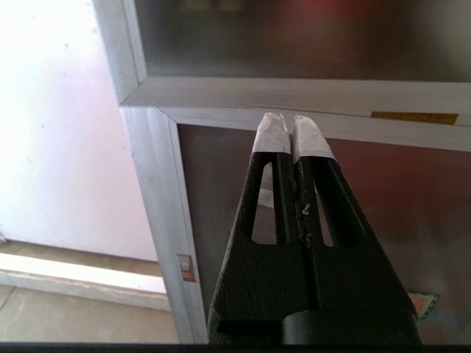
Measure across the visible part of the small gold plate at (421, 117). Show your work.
Physical span ≈ 8.9 cm
Edges: (370, 116), (457, 119)
Span in pixels = √((457 - 370)² + (119 - 116)²) = 87 px
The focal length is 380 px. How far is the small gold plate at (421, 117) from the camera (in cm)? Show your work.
Distance from the camera = focal length × physical span / span in pixels = 380 × 8.9 / 87 = 38.9 cm
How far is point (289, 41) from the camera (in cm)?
38.5
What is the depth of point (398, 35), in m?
0.366
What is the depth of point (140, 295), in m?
1.158
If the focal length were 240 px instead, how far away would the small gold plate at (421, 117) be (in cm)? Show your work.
Distance from the camera = focal length × physical span / span in pixels = 240 × 8.9 / 87 = 24.6 cm
